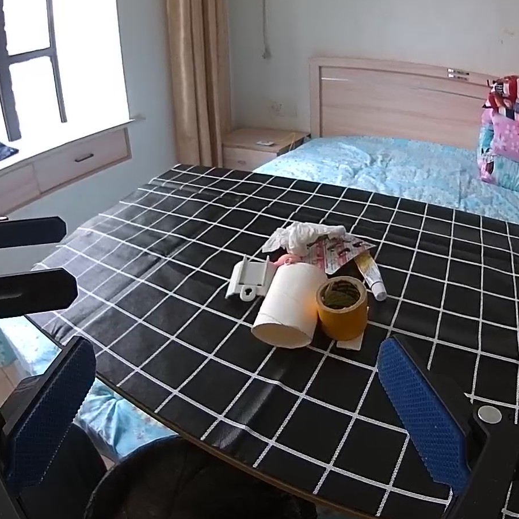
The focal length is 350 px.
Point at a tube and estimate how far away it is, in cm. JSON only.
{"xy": [365, 263], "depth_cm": 40.2}
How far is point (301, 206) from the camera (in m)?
0.551
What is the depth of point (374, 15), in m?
1.568
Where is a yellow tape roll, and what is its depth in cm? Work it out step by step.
Position in the image: (340, 297)
Endpoints: (339, 276), (345, 340)
Apparent span = √((345 - 339)² + (340 - 276)²) = 64 px
Real span ≈ 6.1 cm
Depth = focal length · real span / apparent span = 350 · 6.1 / 64 = 33.4 cm
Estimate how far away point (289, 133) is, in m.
2.156
